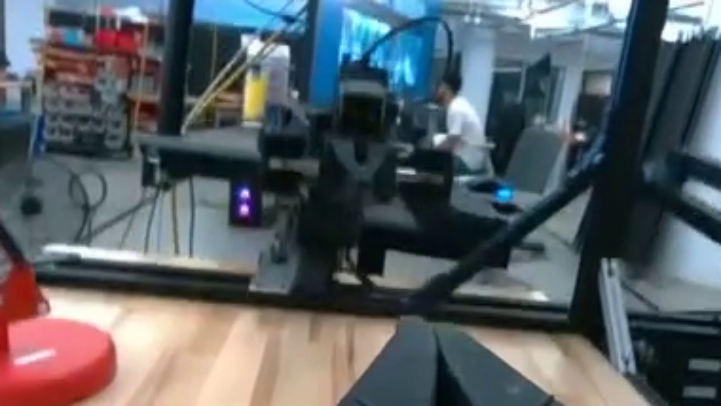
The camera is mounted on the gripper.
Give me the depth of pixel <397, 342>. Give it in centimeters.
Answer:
The distance between the lens and pixel <397, 342> is 9.6 centimeters.
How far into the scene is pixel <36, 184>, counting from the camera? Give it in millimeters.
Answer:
The camera is separated from pixel <36, 184> by 3367 millimeters.
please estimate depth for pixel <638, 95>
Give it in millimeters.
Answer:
Looking through the camera, pixel <638, 95> is about 723 millimeters away.
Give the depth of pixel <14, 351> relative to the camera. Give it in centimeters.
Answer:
Pixel <14, 351> is at a depth of 46.4 centimeters.
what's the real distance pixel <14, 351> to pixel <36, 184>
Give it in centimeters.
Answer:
A straight line from pixel <14, 351> to pixel <36, 184> would be 326.9 centimeters long.
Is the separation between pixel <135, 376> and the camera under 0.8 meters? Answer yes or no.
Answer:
yes
